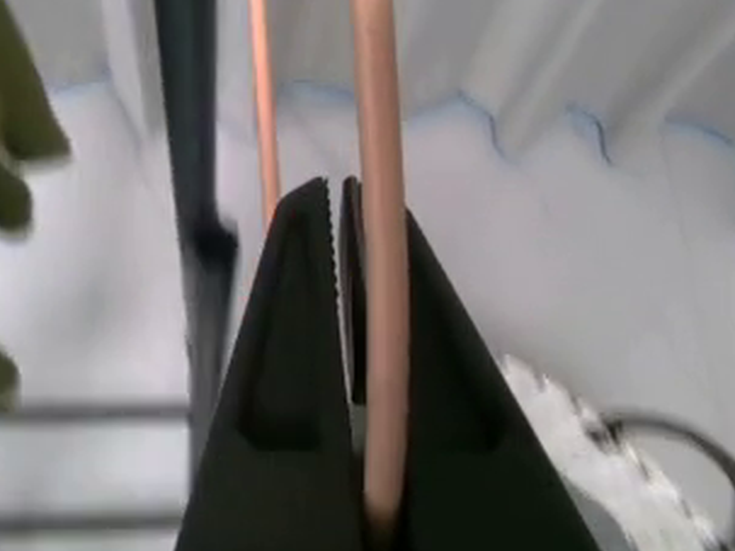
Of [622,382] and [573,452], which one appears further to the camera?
[622,382]

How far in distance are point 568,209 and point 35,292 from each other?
2.871 ft

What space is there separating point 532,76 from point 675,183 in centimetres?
35.5

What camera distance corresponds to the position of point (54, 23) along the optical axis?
3.574 ft

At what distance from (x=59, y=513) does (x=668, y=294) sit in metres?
0.99

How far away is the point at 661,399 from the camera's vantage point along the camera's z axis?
1259 millimetres

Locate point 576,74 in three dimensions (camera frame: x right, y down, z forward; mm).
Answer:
(326, -324, 1287)

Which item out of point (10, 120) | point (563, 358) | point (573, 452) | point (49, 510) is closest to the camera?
point (10, 120)

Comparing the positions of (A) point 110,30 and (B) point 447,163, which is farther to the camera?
(B) point 447,163

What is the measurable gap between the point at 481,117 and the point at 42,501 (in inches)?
37.00

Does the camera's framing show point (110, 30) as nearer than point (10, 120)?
No

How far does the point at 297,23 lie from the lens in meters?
1.14

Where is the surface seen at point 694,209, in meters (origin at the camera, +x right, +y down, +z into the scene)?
(0.556, -0.116, 1.430)

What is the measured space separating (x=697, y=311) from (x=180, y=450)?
33.37 inches

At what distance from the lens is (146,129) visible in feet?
3.94

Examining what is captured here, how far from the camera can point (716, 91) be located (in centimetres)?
136.9

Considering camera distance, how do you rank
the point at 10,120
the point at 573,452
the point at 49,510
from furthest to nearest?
the point at 49,510 → the point at 573,452 → the point at 10,120

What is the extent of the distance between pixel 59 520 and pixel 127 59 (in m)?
0.65

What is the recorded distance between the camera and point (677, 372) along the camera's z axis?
1.28 metres

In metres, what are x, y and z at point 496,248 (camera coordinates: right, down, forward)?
(0.200, -0.045, 1.309)

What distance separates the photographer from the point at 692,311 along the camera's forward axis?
133.8 centimetres

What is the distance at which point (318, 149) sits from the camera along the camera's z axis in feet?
4.29

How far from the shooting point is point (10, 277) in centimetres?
111.0
